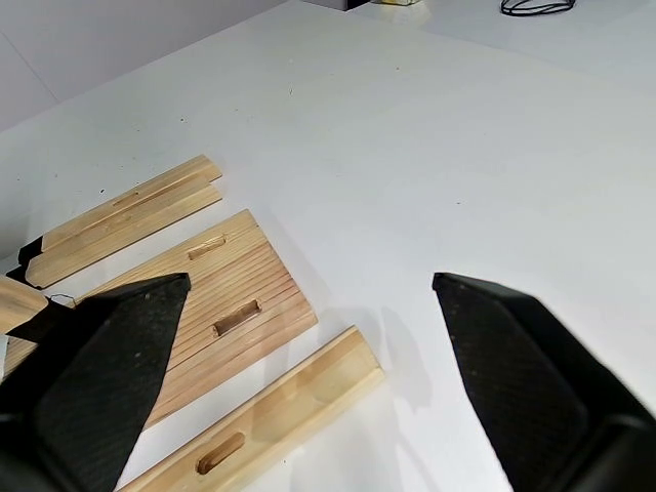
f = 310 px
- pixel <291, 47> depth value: 592 mm
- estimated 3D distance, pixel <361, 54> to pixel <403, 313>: 465 mm
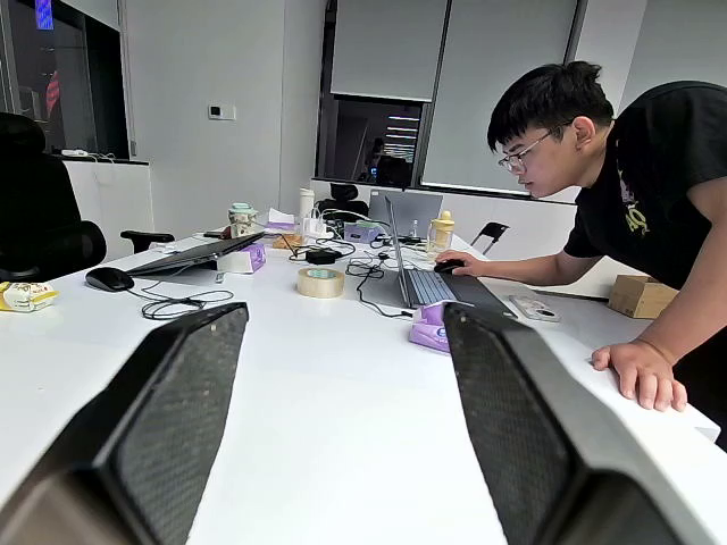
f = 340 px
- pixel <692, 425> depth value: 449 mm
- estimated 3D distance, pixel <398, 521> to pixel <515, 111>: 723 mm
